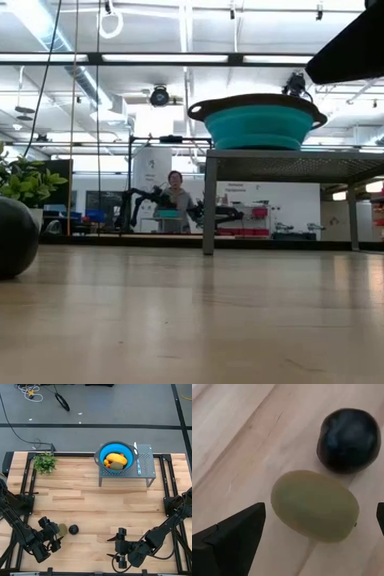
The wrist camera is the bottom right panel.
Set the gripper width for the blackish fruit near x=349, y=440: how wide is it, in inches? around 2.1 inches
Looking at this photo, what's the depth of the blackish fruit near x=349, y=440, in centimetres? around 13.6 centimetres
